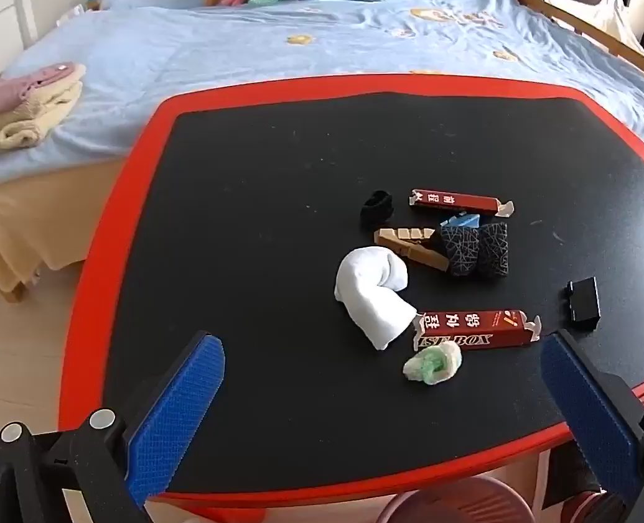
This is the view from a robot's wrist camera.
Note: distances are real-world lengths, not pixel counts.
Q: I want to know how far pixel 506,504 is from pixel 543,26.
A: ~1.409m
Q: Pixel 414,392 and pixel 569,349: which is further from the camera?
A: Pixel 414,392
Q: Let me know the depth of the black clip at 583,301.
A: ~0.246m
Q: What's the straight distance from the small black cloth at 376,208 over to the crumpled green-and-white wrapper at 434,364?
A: ~0.141m
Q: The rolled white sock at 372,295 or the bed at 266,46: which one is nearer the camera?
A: The rolled white sock
